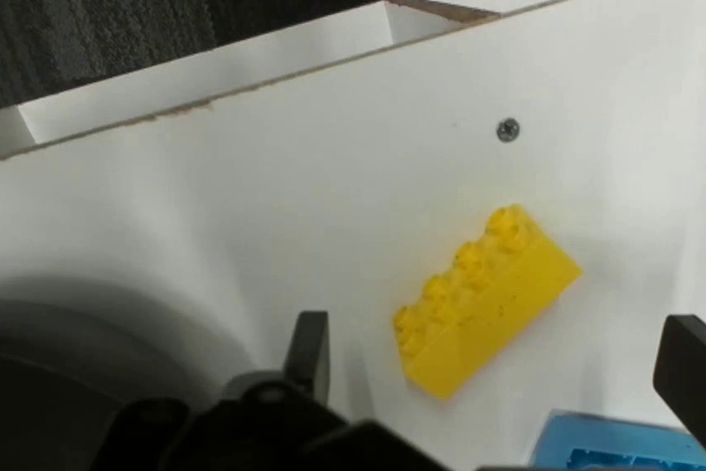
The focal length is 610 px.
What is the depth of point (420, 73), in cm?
23.7
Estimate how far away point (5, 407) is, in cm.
24.5
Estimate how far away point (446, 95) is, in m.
0.24
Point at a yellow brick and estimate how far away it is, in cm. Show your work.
Pixel: (511, 272)
Endpoints: (404, 371), (545, 235)
Size in the image = √((545 − 404)² + (371 − 235)²) = 196 px
Real size ≈ 8.4 cm
Distance = focal length × real size ÷ size in the image = 610 × 8.4 ÷ 196 = 26.1 cm
